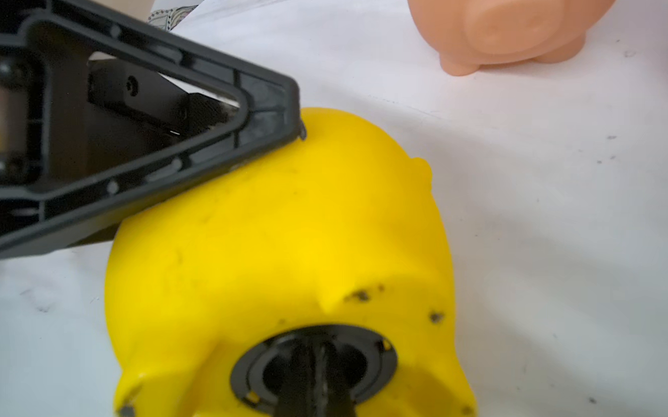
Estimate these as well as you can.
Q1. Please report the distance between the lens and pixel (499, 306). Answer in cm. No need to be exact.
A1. Somewhere near 14 cm.

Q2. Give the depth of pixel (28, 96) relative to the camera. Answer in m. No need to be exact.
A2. Pixel (28, 96) sits about 0.07 m away.

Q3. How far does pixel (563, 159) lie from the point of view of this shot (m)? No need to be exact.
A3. Close to 0.16 m.

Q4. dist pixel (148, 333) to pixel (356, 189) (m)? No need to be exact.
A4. 0.06 m or so.

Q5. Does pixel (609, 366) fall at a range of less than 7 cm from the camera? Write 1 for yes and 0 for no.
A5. 0

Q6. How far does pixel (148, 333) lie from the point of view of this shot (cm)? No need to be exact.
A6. The camera is 8 cm from pixel (148, 333).

